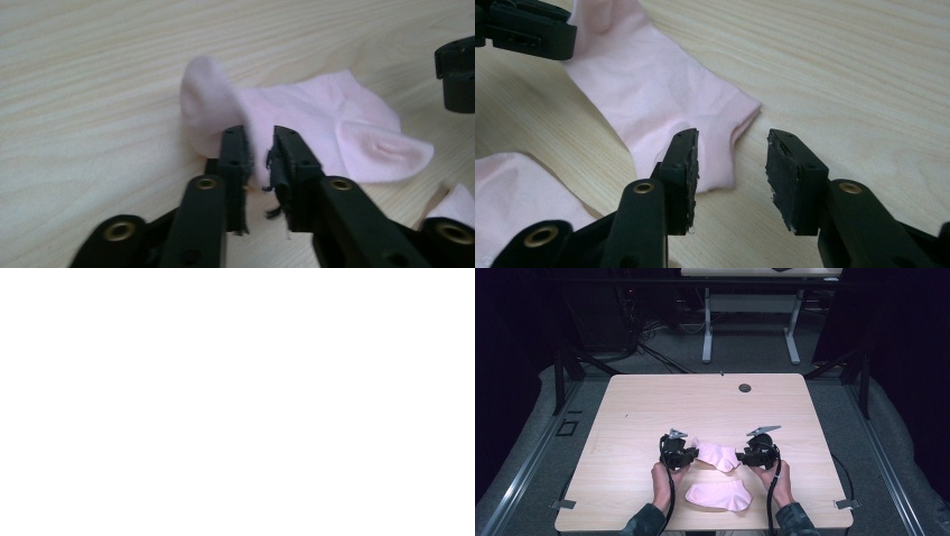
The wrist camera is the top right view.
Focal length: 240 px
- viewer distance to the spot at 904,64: 16 centimetres
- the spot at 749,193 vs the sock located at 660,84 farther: The sock located at 660,84
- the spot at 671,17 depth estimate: 21 centimetres
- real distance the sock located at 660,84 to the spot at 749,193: 10 centimetres
